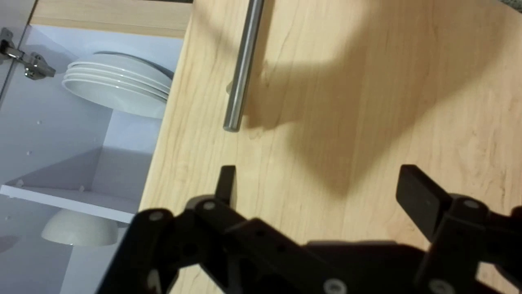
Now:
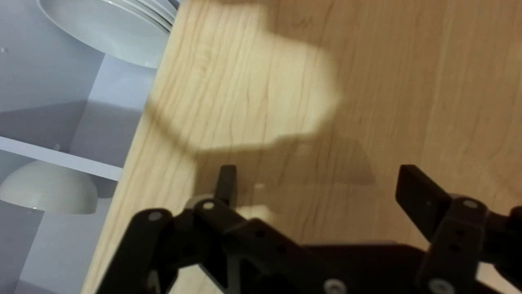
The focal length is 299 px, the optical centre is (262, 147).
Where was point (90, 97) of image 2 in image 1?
[104, 144]
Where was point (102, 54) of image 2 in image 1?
[111, 109]
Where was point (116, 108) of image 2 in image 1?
[126, 152]
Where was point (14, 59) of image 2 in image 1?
[46, 128]
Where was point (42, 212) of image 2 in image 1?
[72, 246]
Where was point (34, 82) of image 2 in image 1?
[61, 142]
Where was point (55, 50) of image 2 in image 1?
[75, 113]
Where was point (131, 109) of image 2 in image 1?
[140, 152]
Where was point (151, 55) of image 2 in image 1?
[152, 110]
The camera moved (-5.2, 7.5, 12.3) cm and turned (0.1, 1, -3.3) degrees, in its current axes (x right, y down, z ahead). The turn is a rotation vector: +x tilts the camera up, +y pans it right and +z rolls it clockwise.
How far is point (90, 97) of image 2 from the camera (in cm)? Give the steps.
Same point in image 1: (104, 144)
Lens distortion: small
Without the rotation = (104, 144) rotated by (-0.1, -1, 3.3) degrees = (98, 135)
Shift in y = 135 - 97 = 38 px
Pixels from centre = 135 - 147 = -12 px
Depth = (focal length * move down - pixels from centre * move ahead) / shift = (299 * 7.5 - (-12) * 12.3) / 38 = (2242.5 - (-147.6)) / 38 = 2390.1 / 38 = 62.9 cm
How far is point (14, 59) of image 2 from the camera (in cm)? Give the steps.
Same point in image 1: (46, 128)
Lens distortion: small
Without the rotation = (46, 128) rotated by (-0.1, -1, 3.3) degrees = (39, 116)
Shift in y = 116 - 59 = 57 px
Pixels from centre = 116 - 147 = -31 px
Depth = (focal length * move down - pixels from centre * move ahead) / shift = (299 * 7.5 - (-31) * 12.3) / 57 = (2242.5 - (-381.3)) / 57 = 2623.8 / 57 = 46.0 cm
